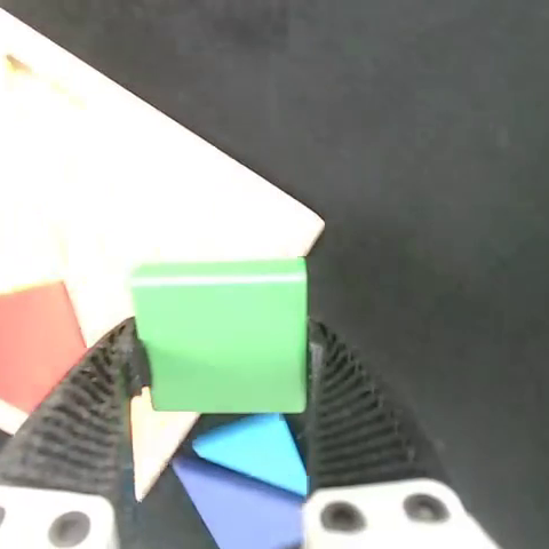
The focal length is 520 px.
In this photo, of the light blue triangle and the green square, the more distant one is the light blue triangle.
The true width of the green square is 3.8 cm.
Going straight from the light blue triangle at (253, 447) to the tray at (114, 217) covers 9.4 cm.
